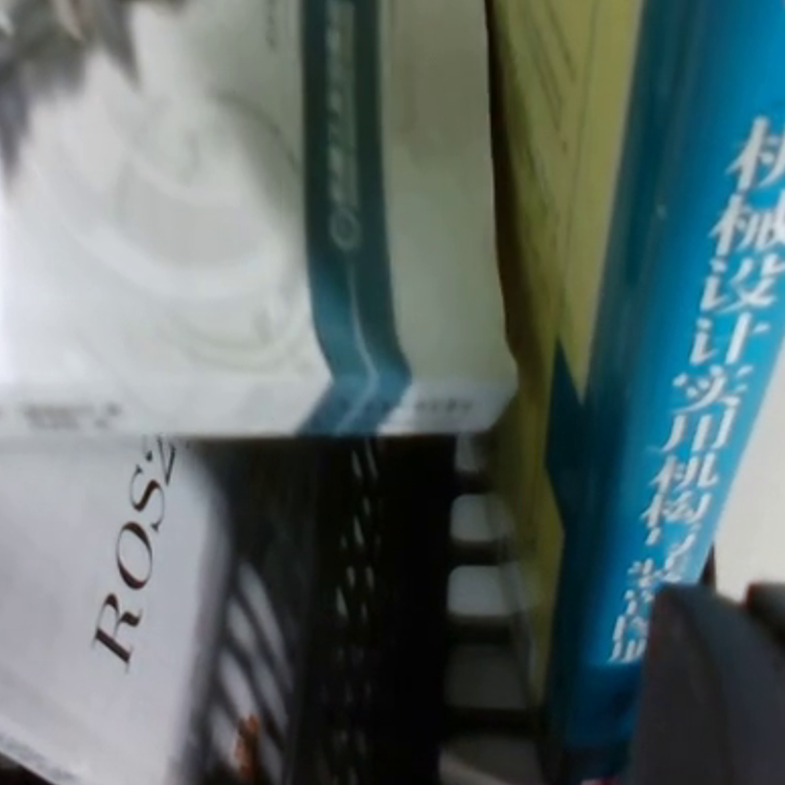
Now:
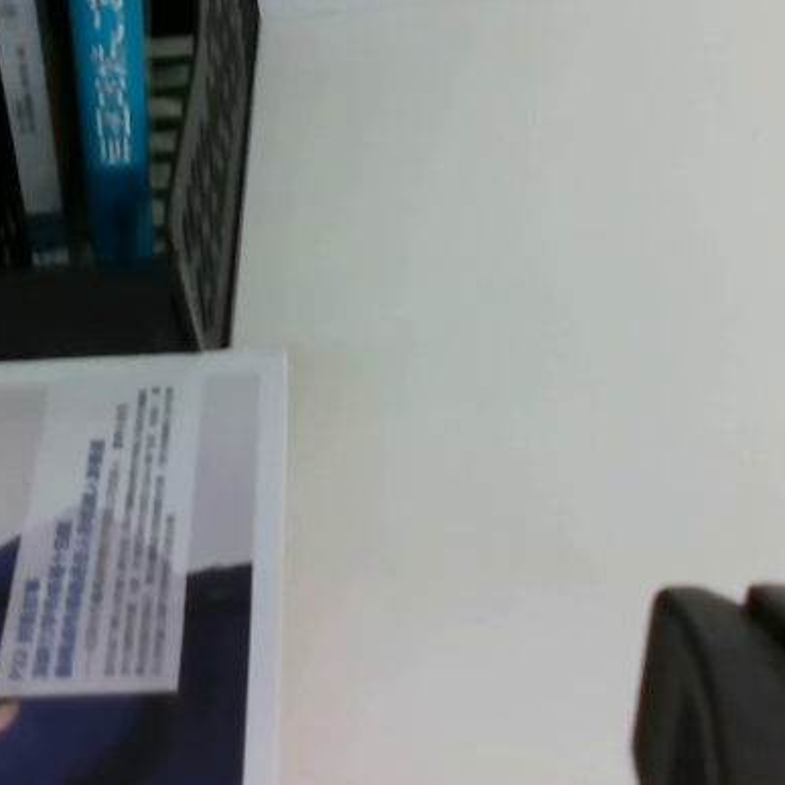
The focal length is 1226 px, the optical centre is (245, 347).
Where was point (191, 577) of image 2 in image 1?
out of view
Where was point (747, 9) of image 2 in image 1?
out of view
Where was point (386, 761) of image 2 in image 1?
out of view
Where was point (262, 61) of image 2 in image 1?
hidden
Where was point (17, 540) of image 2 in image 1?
out of view
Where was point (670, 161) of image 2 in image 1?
out of view
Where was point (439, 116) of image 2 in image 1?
out of view
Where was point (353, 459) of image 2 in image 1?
out of view
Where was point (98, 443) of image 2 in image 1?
out of view
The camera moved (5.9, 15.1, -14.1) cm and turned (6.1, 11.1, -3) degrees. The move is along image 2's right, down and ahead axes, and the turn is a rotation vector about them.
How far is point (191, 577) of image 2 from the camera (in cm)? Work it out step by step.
Same point in image 1: out of view, so can't triangulate
Depth ≈ 34.8 cm
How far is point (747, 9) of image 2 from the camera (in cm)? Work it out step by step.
Same point in image 1: out of view, so can't triangulate
Depth ≈ 55.0 cm
